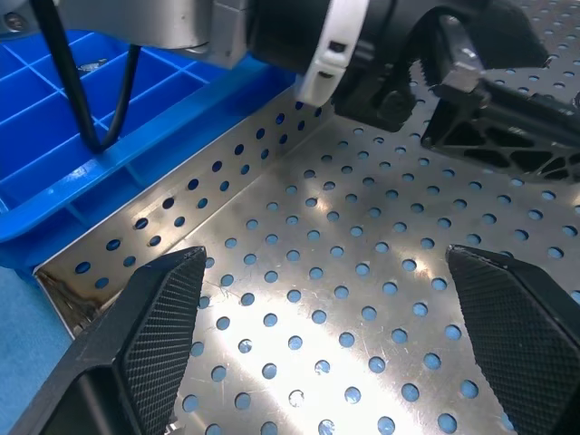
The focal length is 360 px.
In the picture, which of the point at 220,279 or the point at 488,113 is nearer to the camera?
the point at 488,113

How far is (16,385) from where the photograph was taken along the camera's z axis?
16.3cm

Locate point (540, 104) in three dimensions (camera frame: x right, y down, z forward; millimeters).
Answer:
(85, -37, 118)

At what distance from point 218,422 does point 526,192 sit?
193 mm

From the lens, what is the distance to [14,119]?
0.701ft

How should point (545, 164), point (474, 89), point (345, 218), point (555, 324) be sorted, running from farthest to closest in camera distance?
point (345, 218), point (545, 164), point (474, 89), point (555, 324)

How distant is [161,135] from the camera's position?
0.527 ft

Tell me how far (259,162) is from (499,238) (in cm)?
13.6

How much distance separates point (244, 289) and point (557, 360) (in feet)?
0.453

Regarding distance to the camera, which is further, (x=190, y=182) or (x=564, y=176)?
(x=190, y=182)

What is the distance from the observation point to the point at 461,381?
5.75 inches

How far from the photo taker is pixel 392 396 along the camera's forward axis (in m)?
0.146

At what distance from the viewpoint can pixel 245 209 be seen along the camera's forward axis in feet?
0.691

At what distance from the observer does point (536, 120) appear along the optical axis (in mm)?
116

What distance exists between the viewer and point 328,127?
0.242 m

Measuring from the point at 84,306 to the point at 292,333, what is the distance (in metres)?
0.101

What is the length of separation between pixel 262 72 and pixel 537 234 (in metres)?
0.162

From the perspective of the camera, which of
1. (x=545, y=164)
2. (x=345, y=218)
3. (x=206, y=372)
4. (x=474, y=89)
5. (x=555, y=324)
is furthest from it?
(x=345, y=218)

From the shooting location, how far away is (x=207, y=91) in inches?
7.02

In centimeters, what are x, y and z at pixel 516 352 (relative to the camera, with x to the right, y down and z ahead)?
(4.7, 2.8, 7.2)

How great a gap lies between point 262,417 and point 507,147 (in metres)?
0.140

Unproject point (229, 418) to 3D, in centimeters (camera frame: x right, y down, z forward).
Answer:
(-2.2, 8.4, 14.7)

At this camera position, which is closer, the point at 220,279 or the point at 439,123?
the point at 439,123
